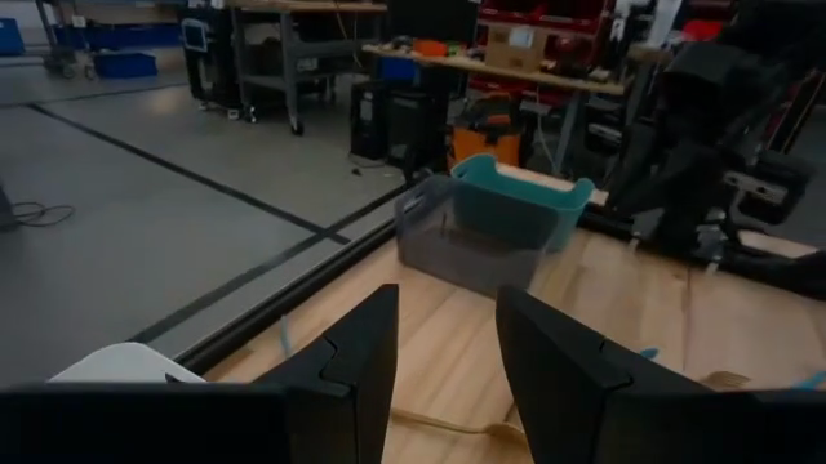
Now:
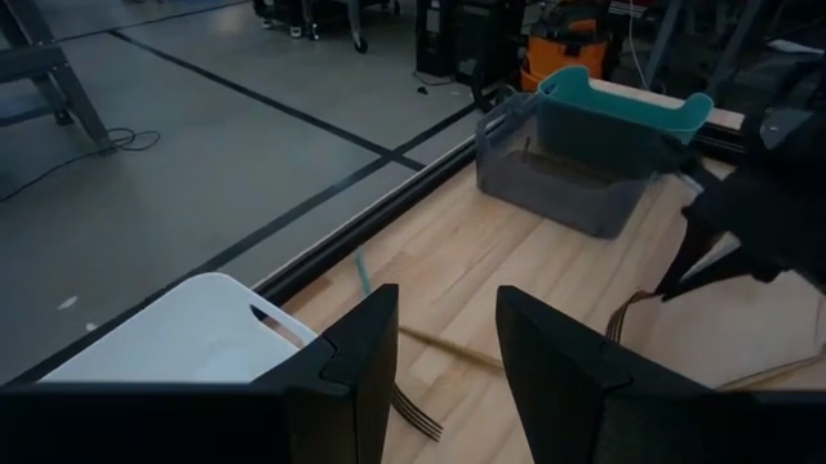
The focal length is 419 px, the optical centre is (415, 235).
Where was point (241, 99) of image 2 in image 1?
[171, 176]
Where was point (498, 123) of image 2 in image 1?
[418, 201]
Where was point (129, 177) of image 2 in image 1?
[32, 254]
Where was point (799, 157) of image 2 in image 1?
moved
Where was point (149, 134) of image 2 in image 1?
[61, 209]
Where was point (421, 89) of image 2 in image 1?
[355, 171]
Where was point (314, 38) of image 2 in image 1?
[251, 120]
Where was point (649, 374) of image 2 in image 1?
on the gripper
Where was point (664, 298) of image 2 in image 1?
hidden
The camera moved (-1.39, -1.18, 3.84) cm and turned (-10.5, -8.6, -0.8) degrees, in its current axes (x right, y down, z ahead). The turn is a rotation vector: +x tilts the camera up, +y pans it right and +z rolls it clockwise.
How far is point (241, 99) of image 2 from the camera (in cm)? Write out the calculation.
Same point in image 1: (171, 176)
Lens distortion: small
With the camera's turn undone = (171, 176) rotated by (10.5, 8.6, 0.8) degrees = (242, 99)
Parallax in x = 242 − 241 = 1 px, too small to triangulate
Depth by eye ≈ 267.8 cm
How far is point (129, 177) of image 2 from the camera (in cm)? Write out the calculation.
Same point in image 1: (32, 254)
Lens distortion: small
With the camera's turn undone = (32, 254) rotated by (10.5, 8.6, 0.8) degrees = (132, 174)
Parallax in x = 132 − 129 = 3 px, too small to triangulate
Depth by eye ≈ 201.1 cm
